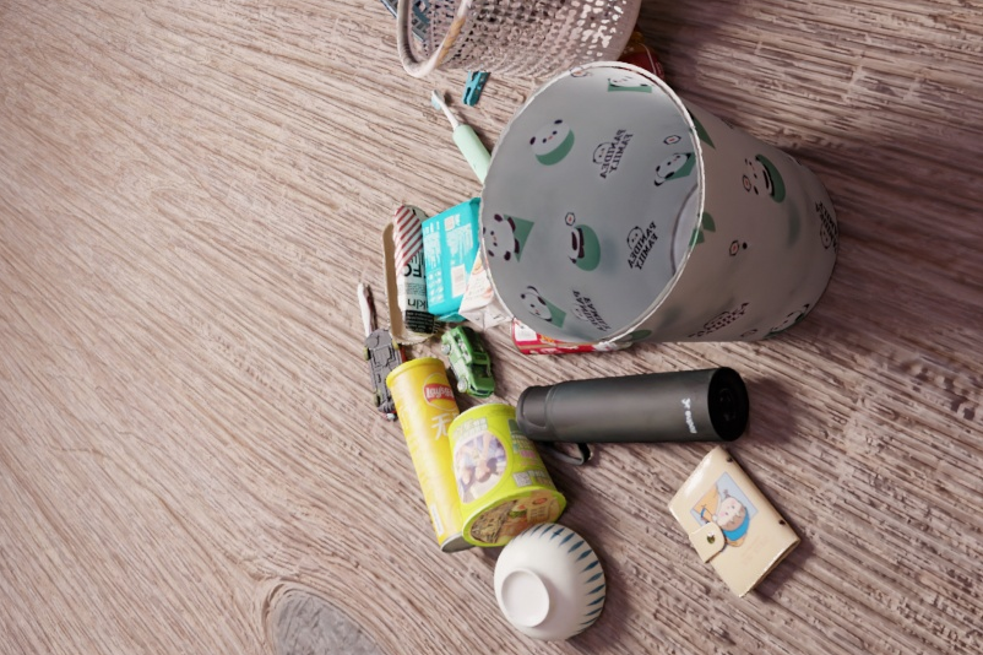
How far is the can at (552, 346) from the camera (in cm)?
116.7
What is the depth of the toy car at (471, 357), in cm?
127.5
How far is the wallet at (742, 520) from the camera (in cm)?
103.0
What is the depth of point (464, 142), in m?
1.31
